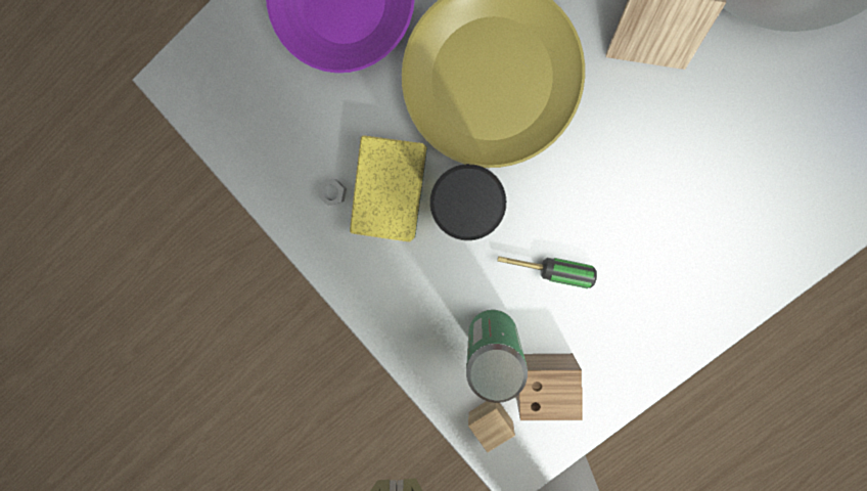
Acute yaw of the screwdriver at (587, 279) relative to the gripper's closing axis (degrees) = 13 degrees
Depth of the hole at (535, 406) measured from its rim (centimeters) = 2 cm
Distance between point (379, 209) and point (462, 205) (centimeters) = 12 cm
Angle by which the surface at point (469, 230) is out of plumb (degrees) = 89 degrees
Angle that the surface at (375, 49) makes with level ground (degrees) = 33 degrees
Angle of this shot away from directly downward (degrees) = 8 degrees
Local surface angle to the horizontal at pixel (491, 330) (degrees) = 90 degrees
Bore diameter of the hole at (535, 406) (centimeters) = 1 cm
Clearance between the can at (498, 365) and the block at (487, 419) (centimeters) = 5 cm
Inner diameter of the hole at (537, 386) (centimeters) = 1 cm
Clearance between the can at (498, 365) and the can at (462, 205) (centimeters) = 9 cm
